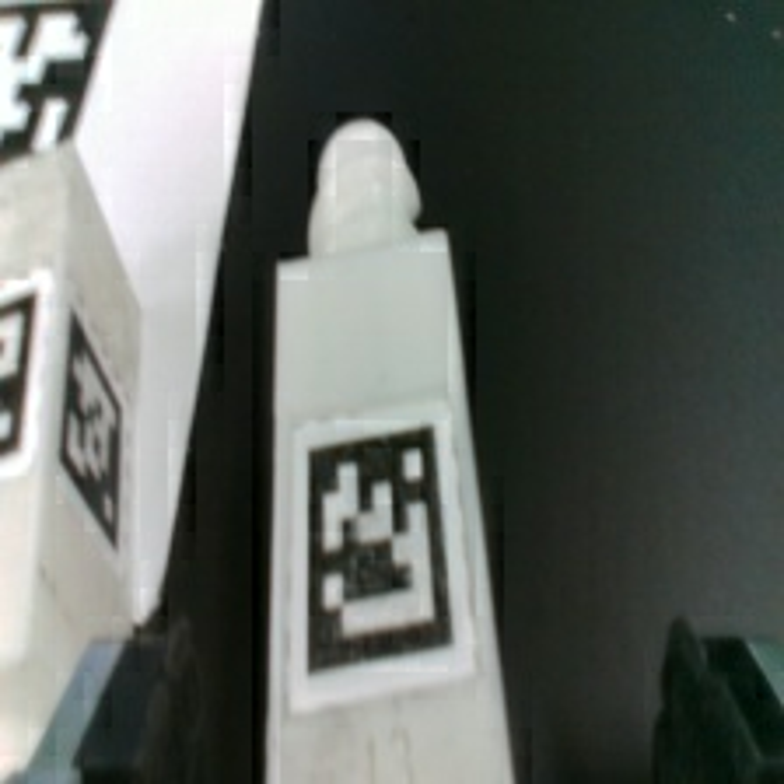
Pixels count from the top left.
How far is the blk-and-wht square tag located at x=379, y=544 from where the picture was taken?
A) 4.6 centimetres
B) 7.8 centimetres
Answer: B
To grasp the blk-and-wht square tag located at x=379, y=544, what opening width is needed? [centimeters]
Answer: 1.9 centimetres
